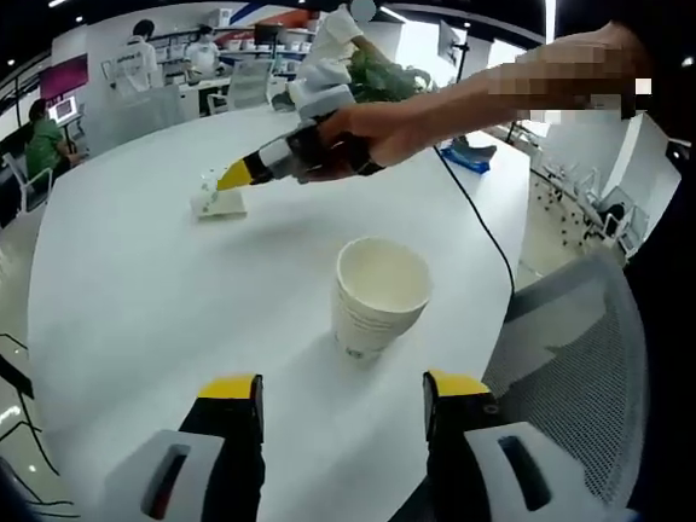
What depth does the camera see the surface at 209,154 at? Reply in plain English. Estimated at 55.8 centimeters.
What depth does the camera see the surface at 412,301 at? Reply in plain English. Estimated at 20.5 centimeters.
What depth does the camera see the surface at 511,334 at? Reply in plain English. Estimated at 38.2 centimeters.
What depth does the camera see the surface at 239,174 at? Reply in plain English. Estimated at 25.5 centimeters.
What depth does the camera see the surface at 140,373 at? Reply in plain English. Estimated at 18.2 centimeters.
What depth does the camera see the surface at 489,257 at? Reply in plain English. Estimated at 41.9 centimeters.
